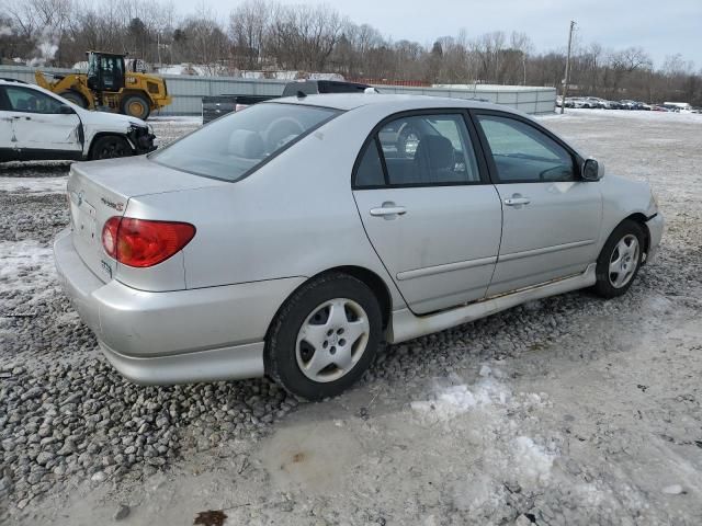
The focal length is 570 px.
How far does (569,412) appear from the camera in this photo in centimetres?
298

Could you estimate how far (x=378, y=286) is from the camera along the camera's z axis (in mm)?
3129

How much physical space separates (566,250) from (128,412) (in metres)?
3.00

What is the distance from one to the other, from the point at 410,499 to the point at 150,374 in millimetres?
1249

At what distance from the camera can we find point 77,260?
303cm

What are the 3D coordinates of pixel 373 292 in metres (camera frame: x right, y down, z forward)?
(0.12, 0.16, 3.14)

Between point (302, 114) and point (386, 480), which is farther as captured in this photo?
point (302, 114)

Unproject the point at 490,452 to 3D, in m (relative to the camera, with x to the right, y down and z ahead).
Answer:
(0.64, 0.87, 2.64)

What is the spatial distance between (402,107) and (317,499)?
2140 millimetres

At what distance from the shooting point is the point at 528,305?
453 cm

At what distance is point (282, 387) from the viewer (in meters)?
2.94

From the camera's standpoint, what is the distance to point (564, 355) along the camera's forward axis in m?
3.65

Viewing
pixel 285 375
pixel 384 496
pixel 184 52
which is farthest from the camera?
pixel 184 52

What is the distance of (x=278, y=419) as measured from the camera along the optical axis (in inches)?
114

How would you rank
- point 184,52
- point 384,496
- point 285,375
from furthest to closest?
point 184,52
point 285,375
point 384,496

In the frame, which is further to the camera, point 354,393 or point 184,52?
point 184,52

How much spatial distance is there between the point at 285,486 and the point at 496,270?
6.22ft

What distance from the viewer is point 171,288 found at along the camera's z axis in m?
2.45

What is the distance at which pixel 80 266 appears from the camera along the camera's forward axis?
294 centimetres

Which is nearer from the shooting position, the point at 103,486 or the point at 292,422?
the point at 103,486

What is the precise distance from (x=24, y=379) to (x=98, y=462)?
3.18 ft

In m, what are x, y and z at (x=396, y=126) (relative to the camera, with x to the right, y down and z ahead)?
(0.26, -0.77, 3.23)

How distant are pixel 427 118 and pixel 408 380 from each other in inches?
60.9
